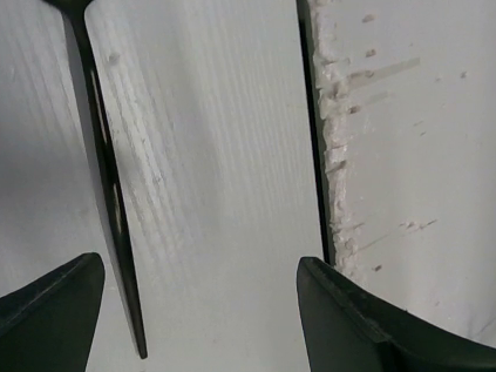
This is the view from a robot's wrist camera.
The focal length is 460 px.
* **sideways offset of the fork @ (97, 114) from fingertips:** Left: 4.1 cm
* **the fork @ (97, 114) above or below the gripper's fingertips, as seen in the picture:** Above
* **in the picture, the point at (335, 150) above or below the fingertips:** Above
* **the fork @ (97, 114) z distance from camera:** 18.0 cm
